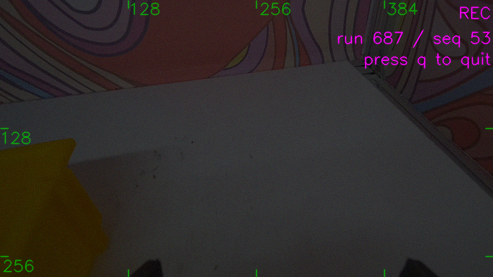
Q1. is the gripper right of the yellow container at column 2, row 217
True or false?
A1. True

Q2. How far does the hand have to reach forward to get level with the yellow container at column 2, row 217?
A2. 77 millimetres

